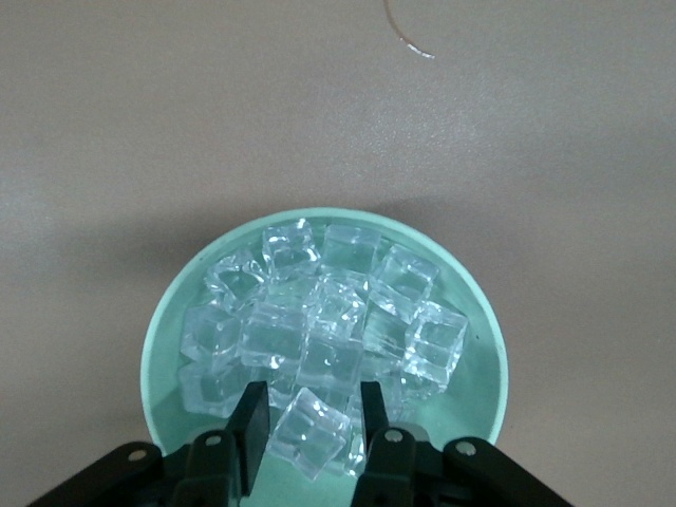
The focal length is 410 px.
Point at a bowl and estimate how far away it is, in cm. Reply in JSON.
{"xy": [470, 409], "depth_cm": 15.8}
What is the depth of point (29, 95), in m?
0.181
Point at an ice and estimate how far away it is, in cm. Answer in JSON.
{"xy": [311, 433], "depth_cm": 16.6}
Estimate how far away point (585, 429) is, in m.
0.208
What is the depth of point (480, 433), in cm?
15.1
